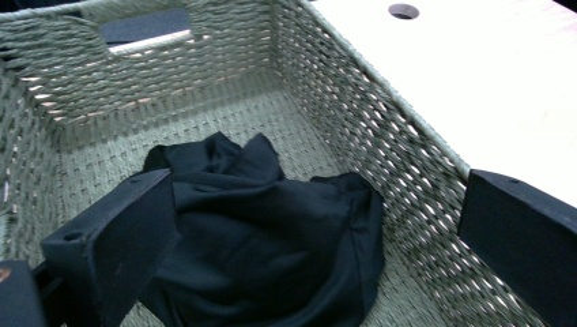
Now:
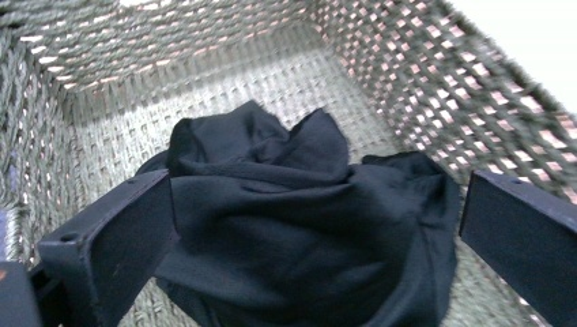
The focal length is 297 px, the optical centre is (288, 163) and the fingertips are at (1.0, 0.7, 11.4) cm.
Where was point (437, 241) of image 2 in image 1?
[363, 243]
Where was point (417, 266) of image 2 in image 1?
[345, 262]
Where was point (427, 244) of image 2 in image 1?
[355, 244]
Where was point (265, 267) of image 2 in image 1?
[212, 254]
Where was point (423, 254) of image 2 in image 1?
[351, 252]
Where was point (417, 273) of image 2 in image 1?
[345, 268]
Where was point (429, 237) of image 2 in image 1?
[356, 239]
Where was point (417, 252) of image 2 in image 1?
[345, 251]
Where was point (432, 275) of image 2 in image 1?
[358, 271]
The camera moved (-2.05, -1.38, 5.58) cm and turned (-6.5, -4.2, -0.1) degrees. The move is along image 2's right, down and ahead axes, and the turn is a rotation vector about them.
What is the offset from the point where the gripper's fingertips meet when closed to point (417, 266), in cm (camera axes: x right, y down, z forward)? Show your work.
In image 1: (345, 262)
Lens distortion: small
Without the rotation = (345, 262) rotated by (6.5, 4.2, 0.1) degrees = (366, 227)
Parallax in x = 366 - 417 = -51 px
Pixels from centre = 366 - 288 = 78 px
Depth = (focal length * move right - pixels from centre * move ahead) / parallax = (297 * (-2.05) - 78 * 5.58) / (-51) = (-608.85 - 435.24) / (-51) = -1044.09 / (-51) = 20.5 cm
Right of the camera = (x - centre x) * depth / focal length = (417 - 288) * 20.5 / 297 = 8.9 cm
Down from the camera = (y - centre y) * depth / focal length = (266 - 163) * 20.5 / 297 = 7.1 cm
Offset = (right, down, depth) - fingertips = (8.9, 7.1, 20.5) - (1.0, 0.7, 11.4) = (7.9, 6.4, 9.1) cm
Between the fingers? no
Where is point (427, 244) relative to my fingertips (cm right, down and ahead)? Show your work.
In image 1: (355, 244)
Lens distortion: small
Without the rotation = (355, 244) rotated by (6.5, 4.2, 0.1) degrees = (376, 210)
Parallax in x = 376 - 427 = -51 px
Pixels from centre = 376 - 288 = 88 px
Depth = (focal length * move right - pixels from centre * move ahead) / parallax = (297 * (-2.05) - 88 * 5.58) / (-51) = (-608.85 - 491.04) / (-51) = -1099.89 / (-51) = 21.6 cm
Right of the camera = (x - centre x) * depth / focal length = (427 - 288) * 21.6 / 297 = 10.1 cm
Down from the camera = (y - centre y) * depth / focal length = (244 - 163) * 21.6 / 297 = 5.9 cm
Offset = (right, down, depth) - fingertips = (10.1, 5.9, 21.6) - (1.0, 0.7, 11.4) = (9.1, 5.2, 10.2) cm
Between the fingers? no
